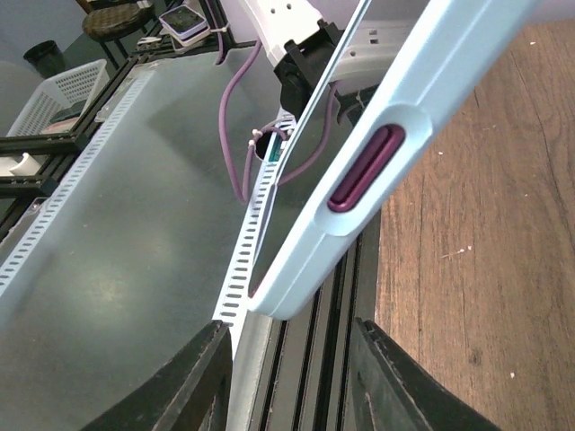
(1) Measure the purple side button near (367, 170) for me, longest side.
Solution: The actual length of the purple side button near (367, 170) is close to 1.8 centimetres.
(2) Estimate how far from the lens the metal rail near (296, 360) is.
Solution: From the viewpoint of this photo, the metal rail near (296, 360) is 33.7 centimetres away.
